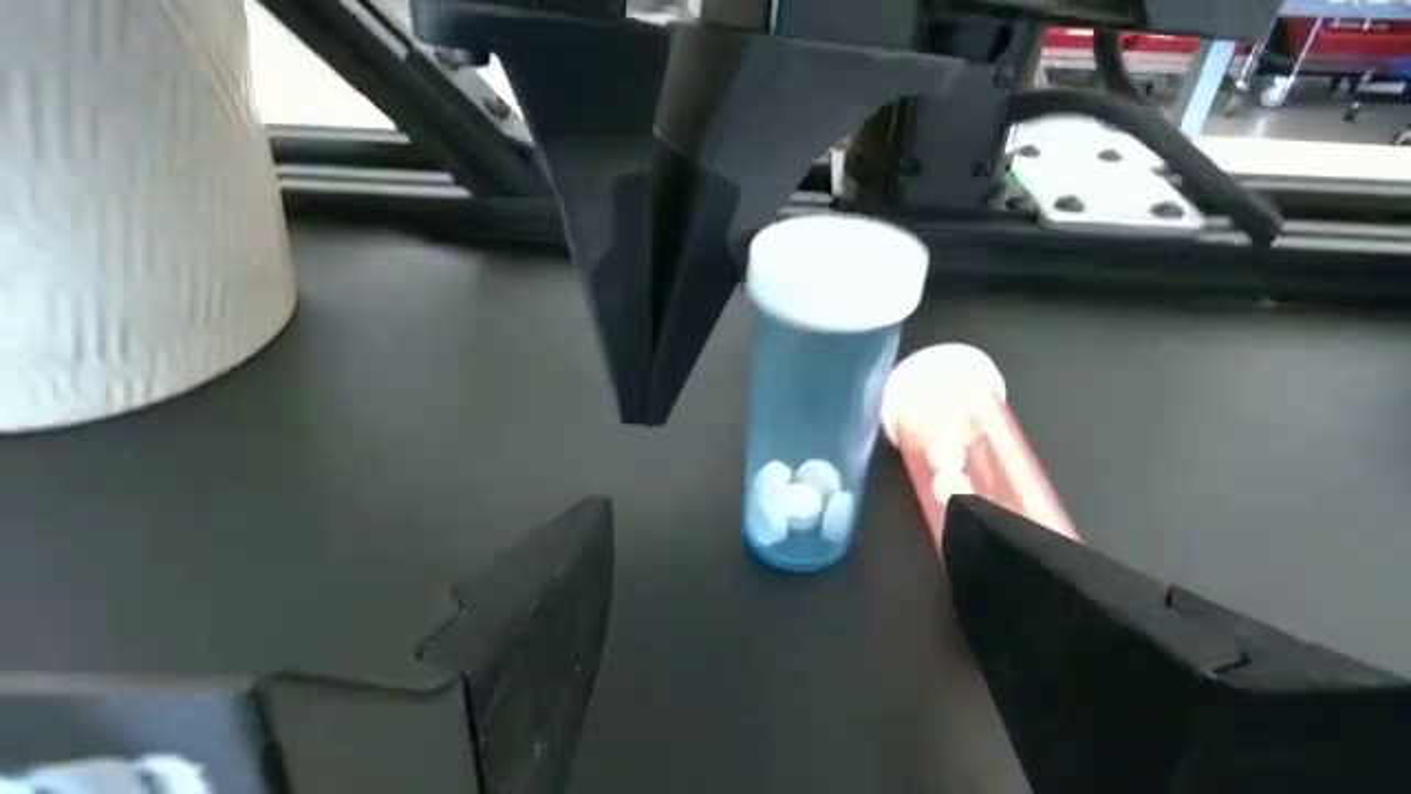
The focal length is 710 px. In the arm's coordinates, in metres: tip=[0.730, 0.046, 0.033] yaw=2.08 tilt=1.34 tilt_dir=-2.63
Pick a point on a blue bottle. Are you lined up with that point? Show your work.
Blue bottle: pixel (814, 398)
Going straight down, the gripper lands at: (768, 638)
Offset right in the picture: about 0.007 m
Offset up in the picture: about 0.017 m
Picture right, in the arm's axes = (cos(yaw), sin(yaw)) = (cos(2.08), sin(2.08)) = (-0.487, 0.873)
Picture up, in the arm's axes = (-sin(yaw), cos(yaw)) = (-0.873, -0.487)
Move = offset right * picture right + offset up * picture up = 0.007 * (-0.487, 0.873) + 0.017 * (-0.873, -0.487) = (-0.018, -0.002) m
Goal = tip + move = (0.730, 0.046) + (-0.018, -0.002) = (0.712, 0.044) m
Distance to move = sqrt((-0.018)^2 + (-0.002)^2) = 0.018 m
Lined up (within 0.02 m)? 0.018 < 0.02, so yes
